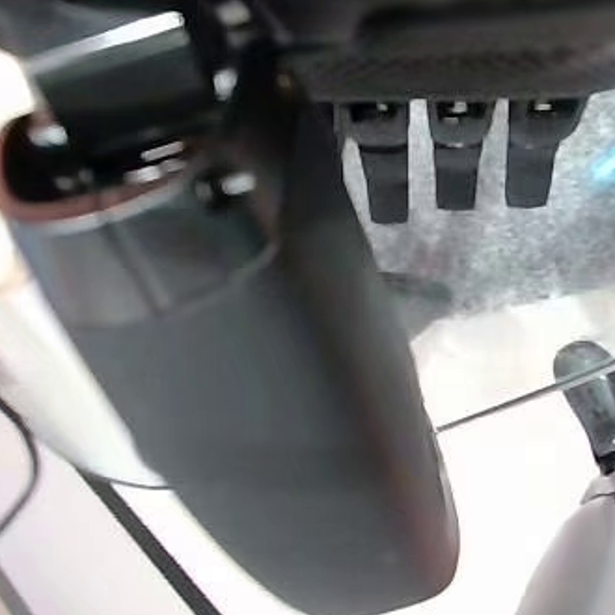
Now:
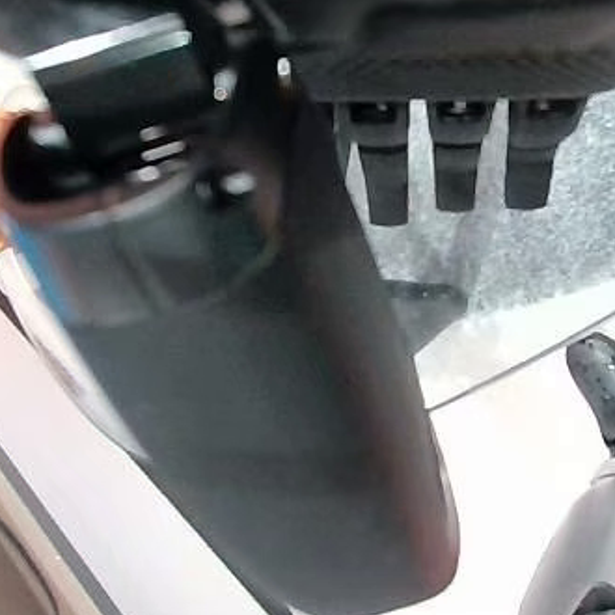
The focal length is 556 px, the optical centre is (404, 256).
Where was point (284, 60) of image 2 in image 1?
on the gripper
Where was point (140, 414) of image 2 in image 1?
on the gripper
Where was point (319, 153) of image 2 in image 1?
on the gripper
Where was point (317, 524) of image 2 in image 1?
on the gripper
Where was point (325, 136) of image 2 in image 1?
on the gripper
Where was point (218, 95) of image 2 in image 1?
on the gripper
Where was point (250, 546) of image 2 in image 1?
on the gripper
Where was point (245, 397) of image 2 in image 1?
on the gripper
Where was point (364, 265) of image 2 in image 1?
on the gripper
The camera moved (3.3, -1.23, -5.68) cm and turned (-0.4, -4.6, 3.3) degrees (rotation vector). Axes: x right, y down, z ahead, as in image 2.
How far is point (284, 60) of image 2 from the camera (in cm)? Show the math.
Match in image 1: it moves with the camera, so can't triangulate
Depth by eye ≈ 5.8 cm
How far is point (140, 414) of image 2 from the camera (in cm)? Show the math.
Match in image 1: it moves with the camera, so can't triangulate
Depth by eye ≈ 6.0 cm
